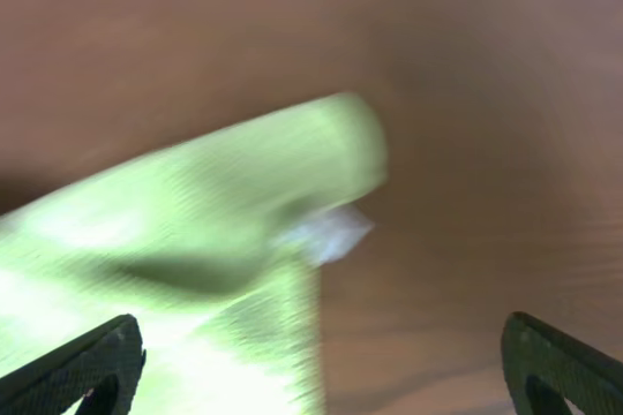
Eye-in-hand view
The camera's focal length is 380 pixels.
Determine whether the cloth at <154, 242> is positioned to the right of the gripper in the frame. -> No.
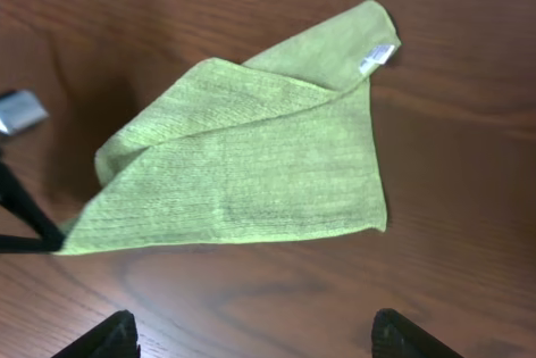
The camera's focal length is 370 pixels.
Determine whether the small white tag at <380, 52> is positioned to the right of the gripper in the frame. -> Yes.
